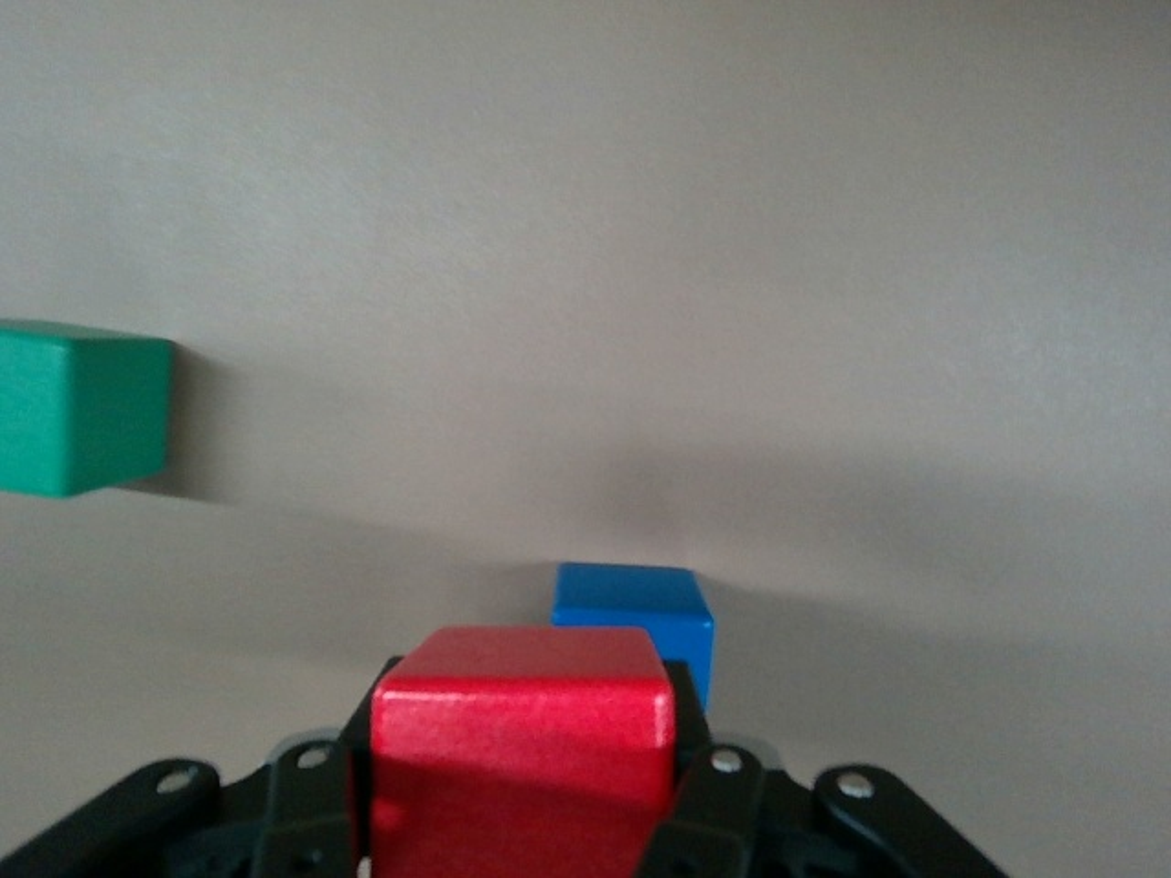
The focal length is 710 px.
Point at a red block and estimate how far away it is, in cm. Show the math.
Position in the image: (522, 741)
Endpoints: (370, 752), (676, 752)
Apparent size = 676 - 370 = 306 px
Actual size ≈ 5.2 cm
Depth = focal length * actual size / apparent size = 710 * 5.2 / 306 = 12.1 cm
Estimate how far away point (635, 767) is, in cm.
12.2
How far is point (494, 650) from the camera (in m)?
0.14
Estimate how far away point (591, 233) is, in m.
0.24
